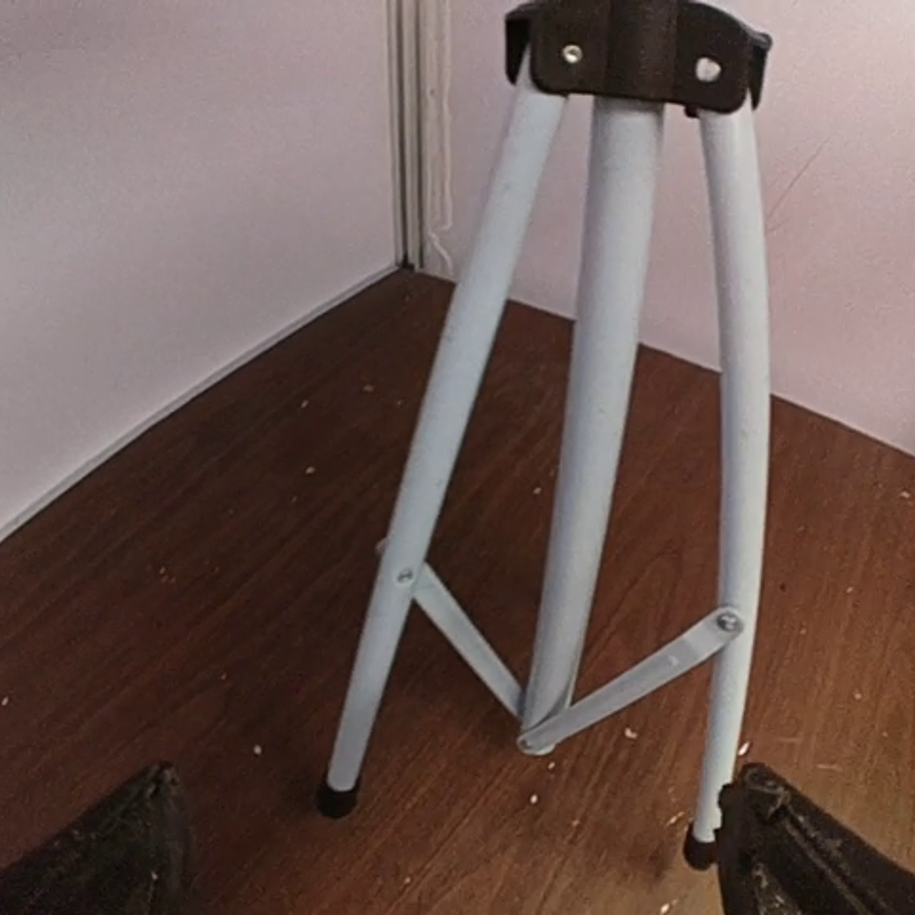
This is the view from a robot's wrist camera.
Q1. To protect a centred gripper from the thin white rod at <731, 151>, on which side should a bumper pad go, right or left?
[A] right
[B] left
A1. [A]

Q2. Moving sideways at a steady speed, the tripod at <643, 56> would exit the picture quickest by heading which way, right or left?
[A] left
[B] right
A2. [B]

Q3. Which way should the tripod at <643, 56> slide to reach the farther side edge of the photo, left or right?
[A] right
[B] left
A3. [B]

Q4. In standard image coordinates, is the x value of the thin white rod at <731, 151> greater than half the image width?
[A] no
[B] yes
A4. [B]

